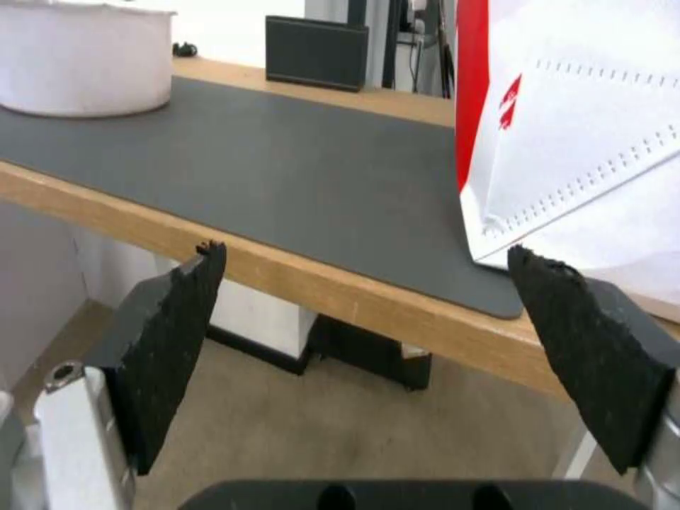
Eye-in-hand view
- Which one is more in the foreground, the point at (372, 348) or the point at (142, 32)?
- Comparing the point at (372, 348) and the point at (142, 32), the smaller distance from the camera belongs to the point at (142, 32).
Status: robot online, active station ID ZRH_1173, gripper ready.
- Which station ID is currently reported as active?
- The active station ID is ZRH_1173.
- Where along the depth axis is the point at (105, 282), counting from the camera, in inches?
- From the lens, the point at (105, 282) is about 57.4 inches away.
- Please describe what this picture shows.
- A gripper with two dark, textured fingers faces a wooden-edged table that holds a dark grey mat, a white round container, a small dark rectangular object and a white item with red markings.
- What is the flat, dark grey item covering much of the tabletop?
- A desk mat
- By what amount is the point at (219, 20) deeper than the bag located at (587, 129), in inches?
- The offset in depth of the point at (219, 20) relative to the bag located at (587, 129) is 28.5 inches.
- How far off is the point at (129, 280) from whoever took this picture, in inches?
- By my estimate, the point at (129, 280) is 55.4 inches from the camera.
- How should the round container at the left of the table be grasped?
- Grip it securely by its rim or sides and keep it upright while lifting.
